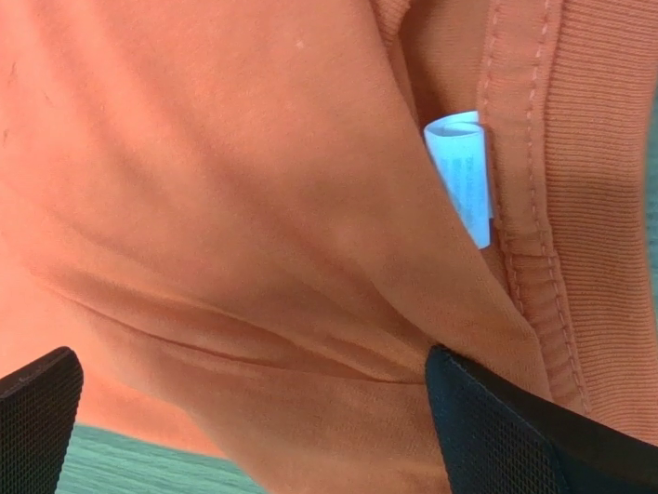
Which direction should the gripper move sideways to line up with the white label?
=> right
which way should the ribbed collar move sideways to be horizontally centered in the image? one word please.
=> left
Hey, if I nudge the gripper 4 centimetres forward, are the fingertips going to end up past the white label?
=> yes
